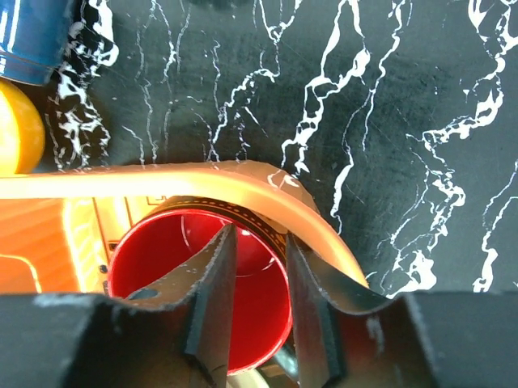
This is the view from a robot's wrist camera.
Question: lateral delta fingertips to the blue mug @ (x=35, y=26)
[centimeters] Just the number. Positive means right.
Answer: -16.7

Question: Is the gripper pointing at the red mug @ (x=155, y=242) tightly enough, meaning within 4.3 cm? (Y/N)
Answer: N

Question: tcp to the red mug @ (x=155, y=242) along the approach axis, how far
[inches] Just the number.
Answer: 1.1

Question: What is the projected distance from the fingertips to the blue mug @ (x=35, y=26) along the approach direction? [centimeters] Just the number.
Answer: 16.8

